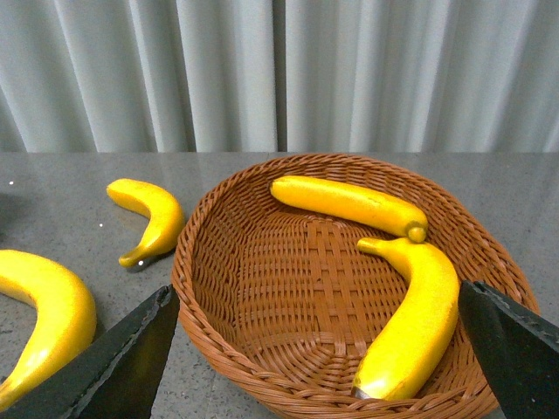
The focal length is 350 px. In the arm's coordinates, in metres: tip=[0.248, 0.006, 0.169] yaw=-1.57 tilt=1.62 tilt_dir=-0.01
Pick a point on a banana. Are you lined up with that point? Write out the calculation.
Banana: at (376, 209)
Spot straight below the gripper: below the picture
Error right in the picture ≈ 0.089 m
Error up in the picture ≈ 0.247 m
Picture right, in the arm's axes = (cos(yaw), sin(yaw)) = (cos(-1.57), sin(-1.57)) = (0.001, -1.000)
Picture up, in the arm's axes = (-sin(yaw), cos(yaw)) = (1.000, 0.001)
Move = error right × picture right + error up × picture up = 0.089 × (0.001, -1.000) + 0.247 × (1.000, 0.001) = (0.247, -0.089) m
New position = tip + move = (0.248, 0.006) + (0.247, -0.089) = (0.495, -0.083) m
Distance to move = √(0.247² + (-0.089)²) = 0.263 m
Lined up (within 0.02 m)? 0.263 ≥ 0.02, so no
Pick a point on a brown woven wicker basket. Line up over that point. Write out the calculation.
Brown woven wicker basket: at (286, 305)
Spot straight below the gripper: below the picture
Error right in the picture ≈ -0.007 m
Error up in the picture ≈ 0.147 m
Picture right, in the arm's axes = (cos(yaw), sin(yaw)) = (cos(-1.57), sin(-1.57)) = (0.001, -1.000)
Picture up, in the arm's axes = (-sin(yaw), cos(yaw)) = (1.000, 0.001)
Move = error right × picture right + error up × picture up = -0.007 × (0.001, -1.000) + 0.147 × (1.000, 0.001) = (0.147, 0.007) m
New position = tip + move = (0.248, 0.006) + (0.147, 0.007) = (0.395, 0.013) m
Distance to move = √(0.147² + 0.007²) = 0.147 m
Already lined up (within 0.02 m)? 0.147 ≥ 0.02, so no
